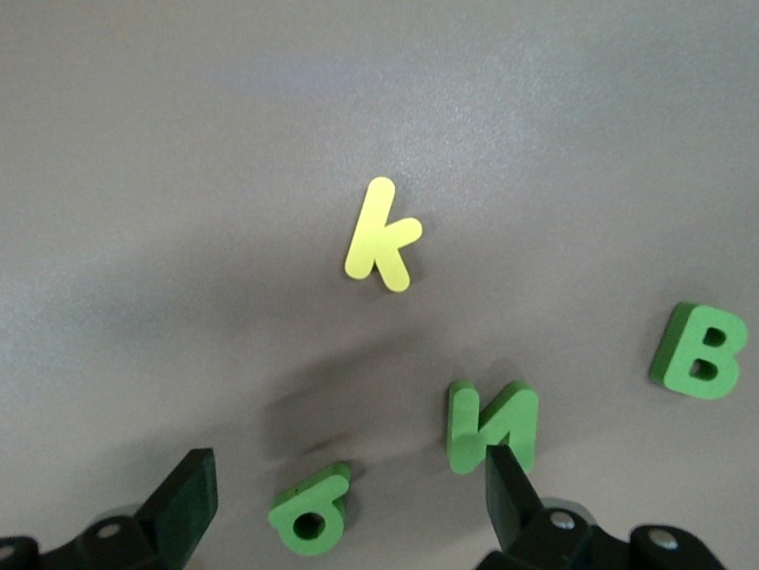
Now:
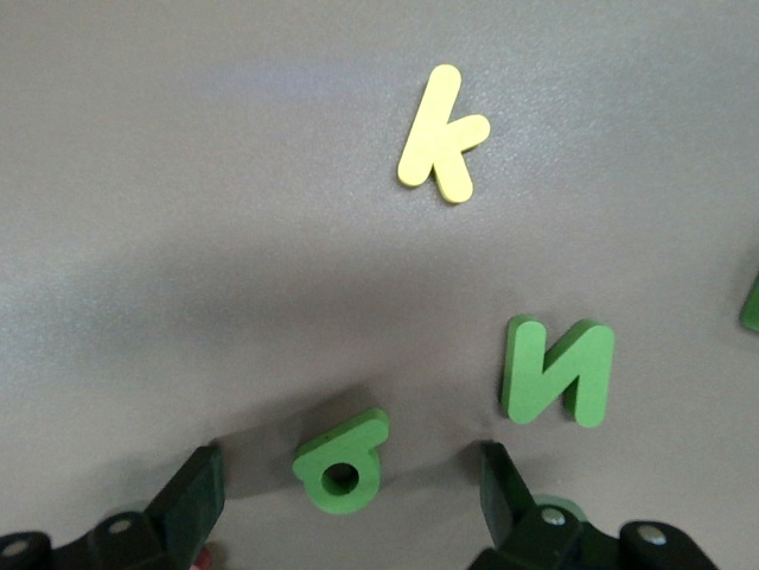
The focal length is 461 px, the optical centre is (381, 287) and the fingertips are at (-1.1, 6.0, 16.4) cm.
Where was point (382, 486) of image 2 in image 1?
[345, 532]
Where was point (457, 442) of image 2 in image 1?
[408, 496]
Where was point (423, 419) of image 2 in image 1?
[379, 473]
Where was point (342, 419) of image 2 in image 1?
[310, 474]
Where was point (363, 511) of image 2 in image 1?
[330, 554]
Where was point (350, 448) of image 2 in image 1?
[317, 500]
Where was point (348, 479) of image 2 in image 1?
[316, 525]
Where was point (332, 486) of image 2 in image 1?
[302, 531]
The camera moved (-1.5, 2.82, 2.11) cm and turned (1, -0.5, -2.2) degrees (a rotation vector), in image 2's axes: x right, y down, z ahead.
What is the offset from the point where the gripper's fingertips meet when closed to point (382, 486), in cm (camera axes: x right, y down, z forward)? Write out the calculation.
In image 1: (345, 532)
Lens distortion: small
Corrected for the turn = (345, 532) rotated by (-1, 0.5, 2.2) degrees = (339, 541)
Parallax in y = 541 − 486 = 55 px
Pixels from centre = 541 − 287 = 254 px
Depth = (focal length × move down − pixels from centre × move ahead) / parallax = (461 × 2.82 − 254 × 2.11) / 55 = (1300.02 − 535.94) / 55 = 764.08 / 55 = 13.9 cm
Right of the camera = (x − centre x) × depth / focal length = (382 − 381) × 13.9 / 461 = 0.0 cm
Down from the camera = (y − centre y) × depth / focal length = (486 − 287) × 13.9 / 461 = 6.0 cm
Offset = (right, down, depth) − fingertips = (0.0, 6.0, 13.9) − (-1.1, 6.0, 16.4) = (1.1, 0.0, -2.5) cm
Between the fingers? yes
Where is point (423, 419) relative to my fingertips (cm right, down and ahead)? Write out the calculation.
In image 1: (379, 473)
Lens distortion: small
Corrected for the turn = (379, 473) rotated by (-1, 0.5, 2.2) degrees = (376, 482)
Parallax in y = 482 − 419 = 63 px
Pixels from centre = 482 − 287 = 195 px
Depth = (focal length × move down − pixels from centre × move ahead) / parallax = (461 × 2.82 − 195 × 2.11) / 63 = (1300.02 − 411.45) / 63 = 888.57 / 63 = 14.1 cm
Right of the camera = (x − centre x) × depth / focal length = (423 − 381) × 14.1 / 461 = 1.3 cm
Down from the camera = (y − centre y) × depth / focal length = (419 − 287) × 14.1 / 461 = 4.0 cm
Offset = (right, down, depth) − fingertips = (1.3, 4.0, 14.1) − (-1.1, 6.0, 16.4) = (2.4, -2.0, -2.3) cm
Between the fingers? no
